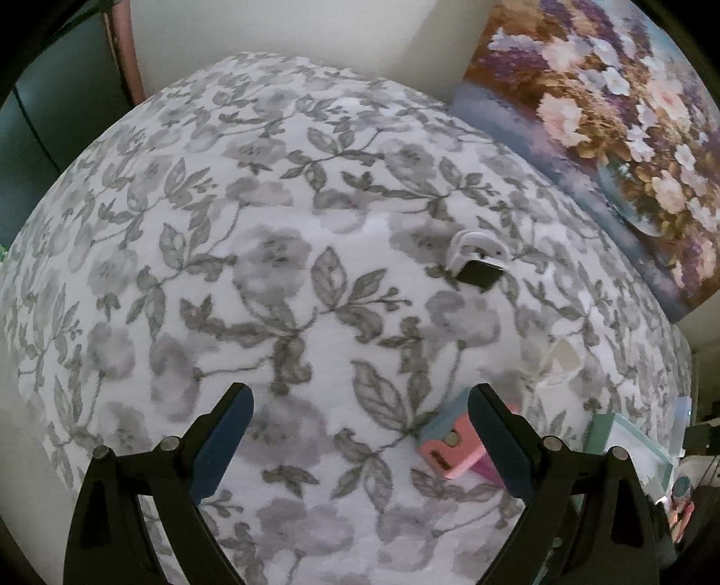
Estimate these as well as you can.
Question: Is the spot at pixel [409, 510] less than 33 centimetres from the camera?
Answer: Yes

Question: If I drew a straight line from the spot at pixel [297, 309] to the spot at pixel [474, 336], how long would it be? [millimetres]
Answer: Around 137 millimetres

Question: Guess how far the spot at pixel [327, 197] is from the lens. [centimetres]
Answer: Around 23.1 centimetres

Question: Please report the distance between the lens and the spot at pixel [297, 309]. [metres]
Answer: Around 0.193 metres

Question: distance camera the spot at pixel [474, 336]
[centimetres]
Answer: Around 20.4 centimetres

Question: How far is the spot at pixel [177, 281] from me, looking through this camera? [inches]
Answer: Around 7.4 inches

